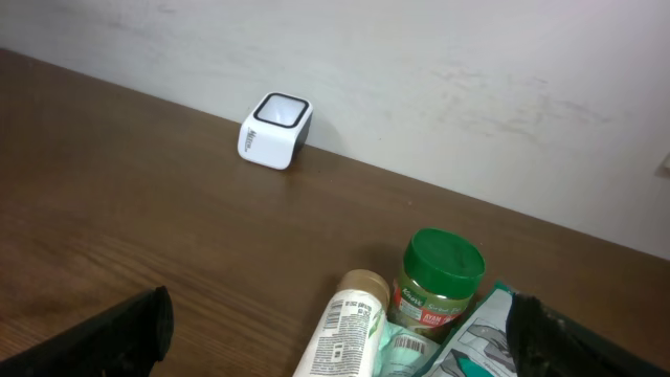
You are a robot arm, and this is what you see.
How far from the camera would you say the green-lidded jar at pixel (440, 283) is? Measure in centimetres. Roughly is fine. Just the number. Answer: 27
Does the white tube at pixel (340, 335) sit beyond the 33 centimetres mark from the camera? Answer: no
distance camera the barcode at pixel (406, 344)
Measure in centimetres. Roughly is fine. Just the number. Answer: 27
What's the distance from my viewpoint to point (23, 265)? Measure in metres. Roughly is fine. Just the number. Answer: 0.29
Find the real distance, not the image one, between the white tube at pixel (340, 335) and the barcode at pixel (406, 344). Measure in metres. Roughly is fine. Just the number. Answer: 0.06
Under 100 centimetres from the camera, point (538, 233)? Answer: yes
